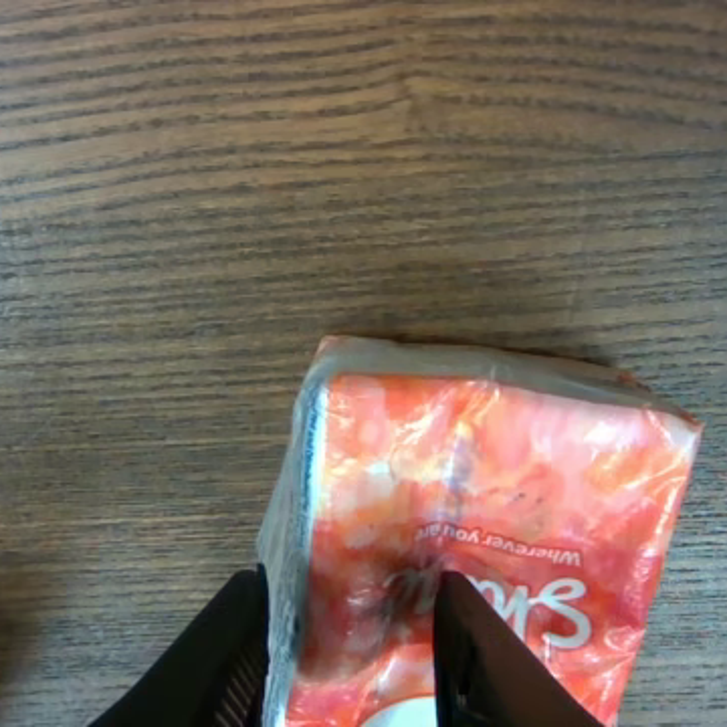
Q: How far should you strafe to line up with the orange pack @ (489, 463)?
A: right by 0.7 in
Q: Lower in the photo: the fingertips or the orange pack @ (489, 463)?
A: the fingertips
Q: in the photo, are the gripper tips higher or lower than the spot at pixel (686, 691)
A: higher
